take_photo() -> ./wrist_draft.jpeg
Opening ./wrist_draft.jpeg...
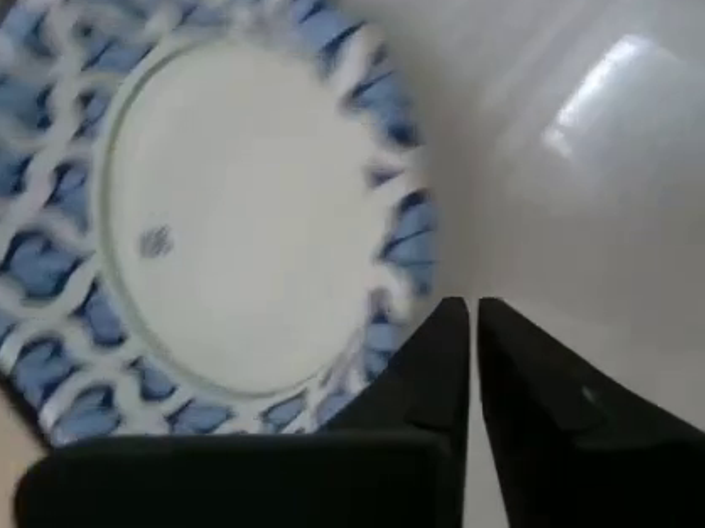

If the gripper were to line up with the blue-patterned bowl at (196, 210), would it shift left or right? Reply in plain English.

Aligning the TCP with the blue-patterned bowl at (196, 210) requires a shift to the left.

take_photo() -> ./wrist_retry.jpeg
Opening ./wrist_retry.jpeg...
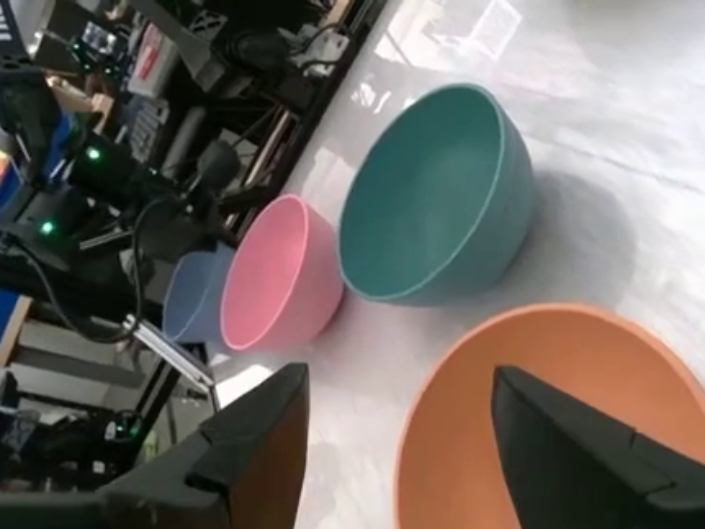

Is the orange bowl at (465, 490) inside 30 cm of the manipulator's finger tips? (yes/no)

Yes

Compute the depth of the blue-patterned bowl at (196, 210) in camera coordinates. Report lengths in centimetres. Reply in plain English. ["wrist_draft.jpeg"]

Seen from the camera, the blue-patterned bowl at (196, 210) lies at a depth of 20.6 cm.

